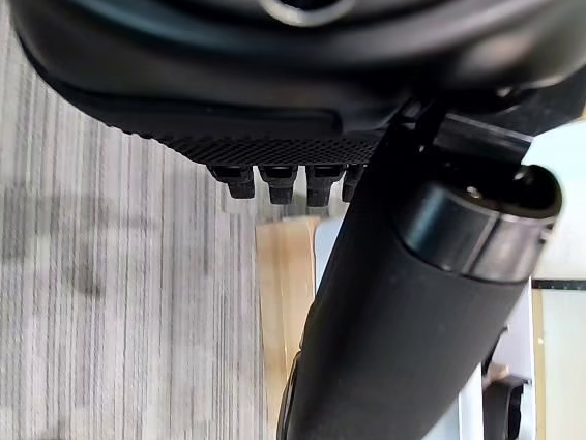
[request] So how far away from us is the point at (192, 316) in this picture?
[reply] 618 millimetres
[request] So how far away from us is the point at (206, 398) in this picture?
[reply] 632 millimetres
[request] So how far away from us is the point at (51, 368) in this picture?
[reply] 471 millimetres
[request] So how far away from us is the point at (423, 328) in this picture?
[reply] 59 millimetres
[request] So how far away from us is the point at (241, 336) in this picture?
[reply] 690 millimetres
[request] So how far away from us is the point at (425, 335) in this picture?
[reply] 60 millimetres
